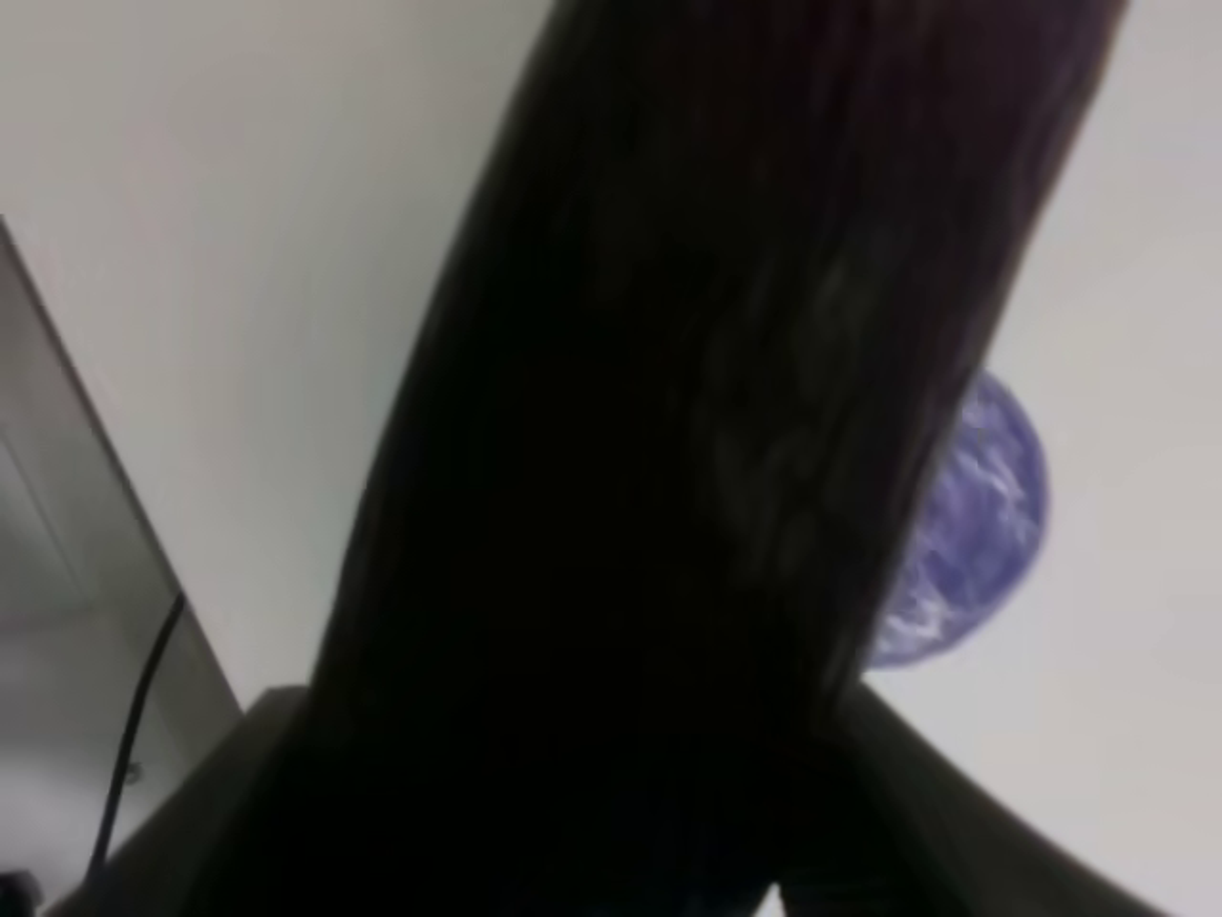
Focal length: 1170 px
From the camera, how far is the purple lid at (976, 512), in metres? About 0.217 m.
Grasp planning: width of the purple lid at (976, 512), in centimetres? Close to 2.3 cm.
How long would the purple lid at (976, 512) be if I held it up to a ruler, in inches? It measures roughly 1.9 in.
